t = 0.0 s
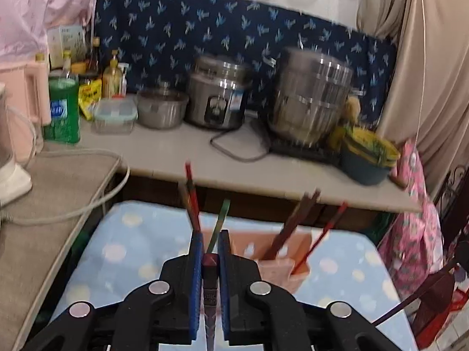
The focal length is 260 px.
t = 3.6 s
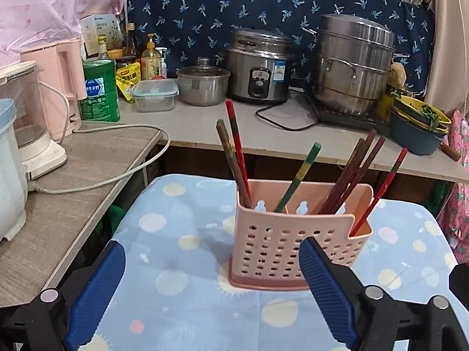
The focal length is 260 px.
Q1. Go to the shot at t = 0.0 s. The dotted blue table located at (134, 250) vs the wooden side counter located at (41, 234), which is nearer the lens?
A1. wooden side counter

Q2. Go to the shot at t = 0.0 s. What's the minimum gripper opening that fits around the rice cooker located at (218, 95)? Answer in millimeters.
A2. 212

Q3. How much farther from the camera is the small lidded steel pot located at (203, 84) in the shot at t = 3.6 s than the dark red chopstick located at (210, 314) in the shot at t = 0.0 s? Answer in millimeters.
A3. 703

